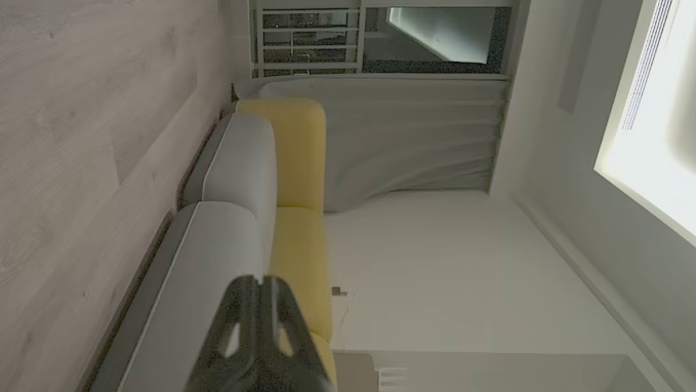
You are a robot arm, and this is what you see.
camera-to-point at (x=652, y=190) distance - 3.1 m.
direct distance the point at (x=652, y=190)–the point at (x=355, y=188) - 1.8 m.
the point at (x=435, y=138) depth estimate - 4.0 m.
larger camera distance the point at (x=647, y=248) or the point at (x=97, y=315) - The point at (x=647, y=248).
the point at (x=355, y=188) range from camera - 3.9 m.
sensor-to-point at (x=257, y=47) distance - 3.8 m.
